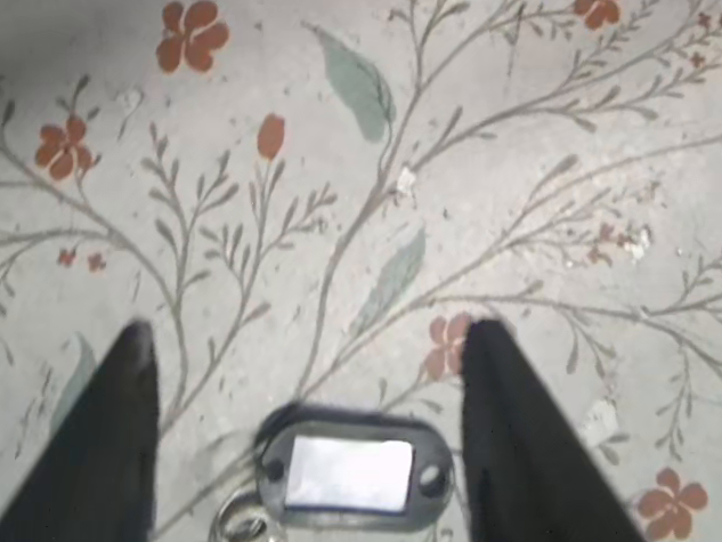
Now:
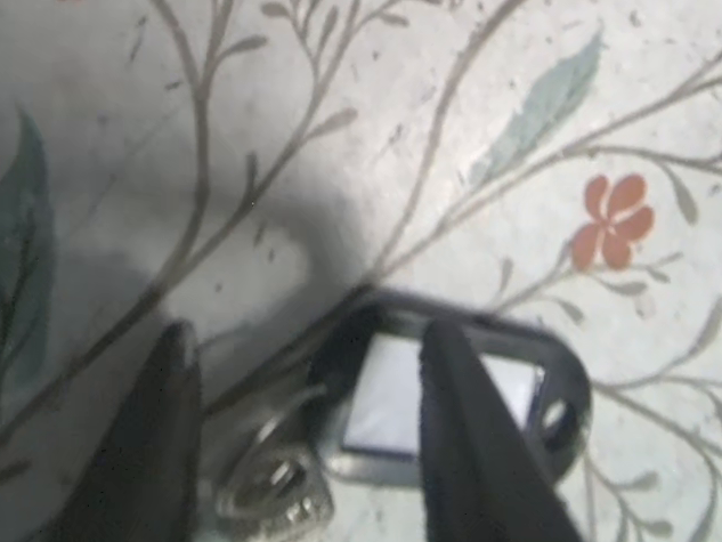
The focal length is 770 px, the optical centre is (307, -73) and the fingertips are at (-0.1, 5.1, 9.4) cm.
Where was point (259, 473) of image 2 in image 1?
[238, 526]
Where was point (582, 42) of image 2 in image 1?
[411, 236]
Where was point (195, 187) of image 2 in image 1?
[180, 362]
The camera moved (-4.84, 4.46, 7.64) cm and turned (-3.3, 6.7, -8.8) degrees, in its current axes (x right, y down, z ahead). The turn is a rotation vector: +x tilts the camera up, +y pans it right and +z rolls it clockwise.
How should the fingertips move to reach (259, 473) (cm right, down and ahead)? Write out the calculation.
In image 1: (238, 526)
Lens distortion: small
Corrected for the turn = (238, 526) rotated by (3.3, -6.7, 8.8) degrees = (64, 447)
Shift in x = 64 − 259 = -195 px
Pixels from centre = 64 − 307 = -243 px
Depth = (focal length × move right − pixels from centre × move ahead) ÷ shift = (770 × (-4.84) − (-243) × 7.64) ÷ (-195) = (-3726.8 − (-1856.52)) ÷ (-195) = -1870.28 ÷ (-195) = 9.6 cm
Right of the camera ≈ -0.6 cm
Down from the camera ≈ 6.4 cm
From the fingertips = (right, down, depth) − fingertips = (-0.6, 6.4, 9.6) − (-0.1, 5.1, 9.4) = (-0.5, 1.3, 0.2) cm
Is that point where the fingertips would close? maybe
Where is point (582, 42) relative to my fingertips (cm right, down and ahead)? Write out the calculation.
In image 1: (411, 236)
Lens distortion: small
Corrected for the turn = (411, 236) rotated by (3.3, -6.7, 8.8) degrees = (276, 189)
Shift in x = 276 − 582 = -306 px
Pixels from centre = 276 − 307 = -31 px
Depth = (focal length × move right − pixels from centre × move ahead) ÷ shift = (770 × (-4.84) − (-31) × 7.64) ÷ (-306) = (-3726.8 − (-236.84)) ÷ (-306) = -3489.96 ÷ (-306) = 11.4 cm
Right of the camera = (x − centre x) × depth ÷ focal length = (582 − 307) × 11.4 ÷ 770 = 4.1 cm
Down from the camera = (y − centre y) × depth ÷ focal length = (42 − (-73)) × 11.4 ÷ 770 = 1.7 cm
From the fingertips = (right, down, depth) − fingertips = (4.1, 1.7, 11.4) − (-0.1, 5.1, 9.4) = (4.2, -3.4, 2.0) cm
Is that point where the fingertips would close? no
